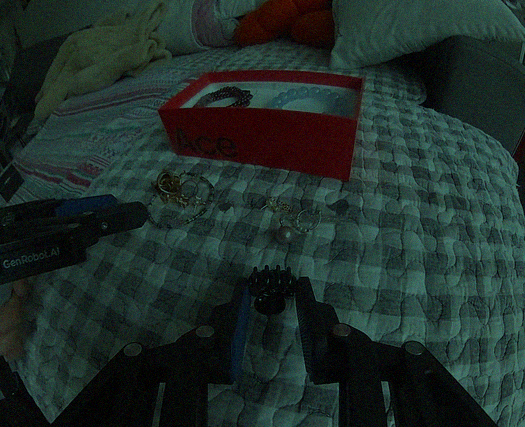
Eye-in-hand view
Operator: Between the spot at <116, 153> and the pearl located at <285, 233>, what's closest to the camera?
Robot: the pearl located at <285, 233>
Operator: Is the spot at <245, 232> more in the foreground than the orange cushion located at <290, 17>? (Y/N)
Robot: Y
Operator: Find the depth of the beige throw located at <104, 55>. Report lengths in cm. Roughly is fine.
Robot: 71cm
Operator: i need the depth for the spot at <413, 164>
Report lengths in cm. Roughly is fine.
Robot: 19cm
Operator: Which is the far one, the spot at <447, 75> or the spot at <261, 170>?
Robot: the spot at <447, 75>
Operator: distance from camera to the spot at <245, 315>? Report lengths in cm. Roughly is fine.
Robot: 10cm
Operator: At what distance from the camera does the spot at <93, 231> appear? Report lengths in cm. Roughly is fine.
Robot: 12cm
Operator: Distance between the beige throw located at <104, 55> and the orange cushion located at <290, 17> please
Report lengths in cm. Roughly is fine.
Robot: 79cm
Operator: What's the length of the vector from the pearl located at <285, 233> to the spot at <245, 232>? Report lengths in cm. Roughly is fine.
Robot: 3cm
